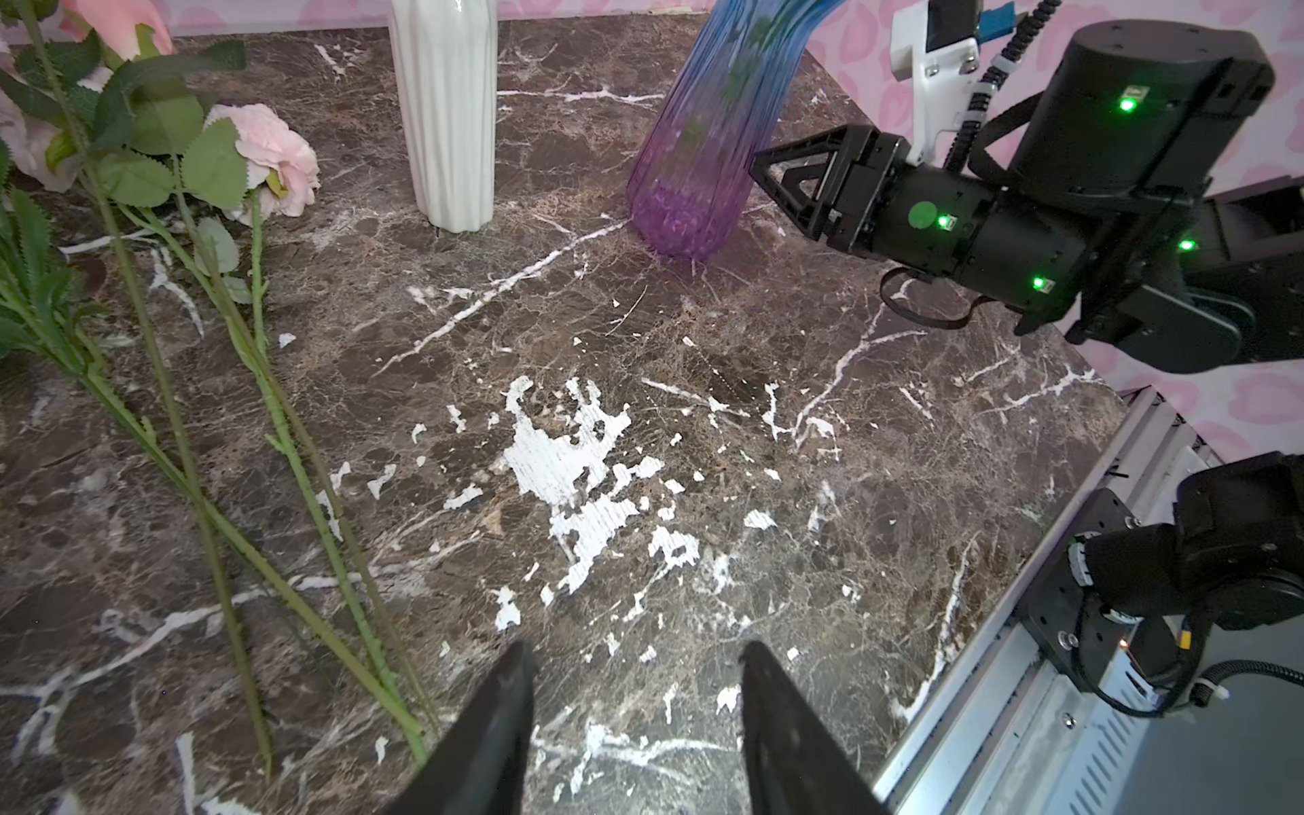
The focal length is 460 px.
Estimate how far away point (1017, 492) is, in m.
0.424
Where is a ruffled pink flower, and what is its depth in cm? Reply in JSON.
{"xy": [274, 148], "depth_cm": 30.4}
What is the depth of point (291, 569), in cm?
24.6
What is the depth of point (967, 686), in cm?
33.1
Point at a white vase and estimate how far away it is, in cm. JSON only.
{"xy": [441, 32], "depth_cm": 24.1}
